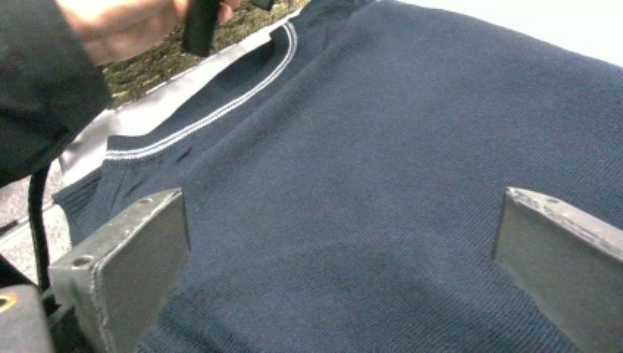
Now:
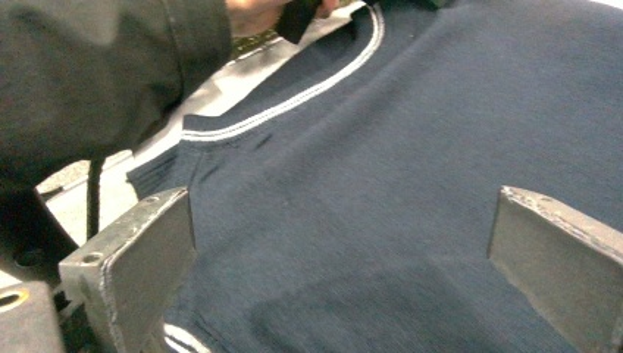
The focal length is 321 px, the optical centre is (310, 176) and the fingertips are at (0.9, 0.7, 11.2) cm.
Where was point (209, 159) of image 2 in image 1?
[133, 175]
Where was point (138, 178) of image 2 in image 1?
[64, 199]
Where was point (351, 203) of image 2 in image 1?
[254, 203]
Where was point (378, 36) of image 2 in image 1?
[292, 50]
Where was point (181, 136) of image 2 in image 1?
[105, 156]
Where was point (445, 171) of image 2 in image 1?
[338, 167]
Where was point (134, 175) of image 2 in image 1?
[59, 197]
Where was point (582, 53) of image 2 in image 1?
[455, 57]
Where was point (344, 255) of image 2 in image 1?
[243, 248]
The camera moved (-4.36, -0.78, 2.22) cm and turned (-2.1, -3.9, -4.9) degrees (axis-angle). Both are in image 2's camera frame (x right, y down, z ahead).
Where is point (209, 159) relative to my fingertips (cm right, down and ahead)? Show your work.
Match in image 1: (133, 175)
Lens distortion: small
With the camera's turn undone = (133, 175) rotated by (2.1, 3.9, 4.9) degrees = (161, 150)
Parallax in x = 161 - 209 = -48 px
Pixels from centre = 161 - 310 = -149 px
Depth = (focal length * move right - pixels from centre * move ahead) / parallax = (321 * (-4.36) - (-149) * 2.22) / (-48) = (-1399.56 - (-330.78)) / (-48) = -1068.78 / (-48) = 22.3 cm
Right of the camera = (x - centre x) * depth / focal length = (209 - 310) * 22.3 / 321 = -7.0 cm
Down from the camera = (y - centre y) * depth / focal length = (159 - 176) * 22.3 / 321 = -1.2 cm
Offset = (right, down, depth) - fingertips = (-7.0, -1.2, 22.3) - (0.9, 0.7, 11.2) = (-7.9, -1.9, 11.1) cm
Between the fingers? no
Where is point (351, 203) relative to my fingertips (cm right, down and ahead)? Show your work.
Match in image 1: (254, 203)
Lens distortion: small
With the camera's turn undone = (254, 203) rotated by (2.1, 3.9, 4.9) degrees = (275, 187)
Parallax in x = 275 - 351 = -76 px
Pixels from centre = 275 - 310 = -35 px
Depth = (focal length * move right - pixels from centre * move ahead) / parallax = (321 * (-4.36) - (-35) * 2.22) / (-76) = (-1399.56 - (-77.7)) / (-76) = -1321.86 / (-76) = 17.4 cm
Right of the camera = (x - centre x) * depth / focal length = (351 - 310) * 17.4 / 321 = 2.2 cm
Down from the camera = (y - centre y) * depth / focal length = (203 - 176) * 17.4 / 321 = 1.5 cm
Offset = (right, down, depth) - fingertips = (2.2, 1.5, 17.4) - (0.9, 0.7, 11.2) = (1.3, 0.8, 6.2) cm
Between the fingers? no
